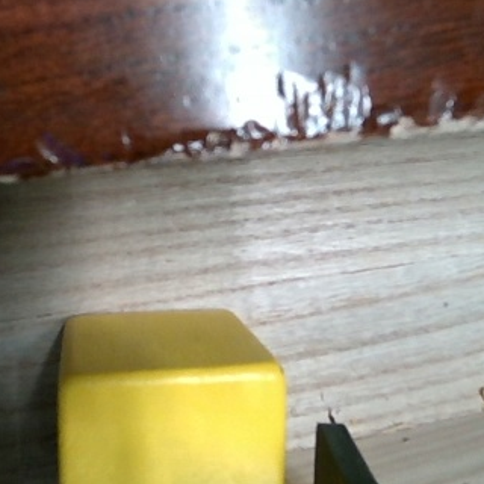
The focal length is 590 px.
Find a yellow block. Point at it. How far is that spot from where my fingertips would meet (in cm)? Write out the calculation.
Where the fingertips would meet: at (152, 439), depth: about 16.4 cm
Yellow block: at (173, 397), depth: about 12.2 cm
Forward = object depth - fingertip depth = 12.2 - 16.4 = -4.2 cm
Right of the fingertips: about 0.7 cm
Down from the fingertips: about -2.4 cm
Distance = sqrt(forward^2 + right^2 + down^2) = sqrt((-4.2)^2 + 0.7^2 + (-2.4)^2) = 4.9 cm
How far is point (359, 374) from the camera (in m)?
0.180
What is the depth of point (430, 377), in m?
0.185
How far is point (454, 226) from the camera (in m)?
0.181
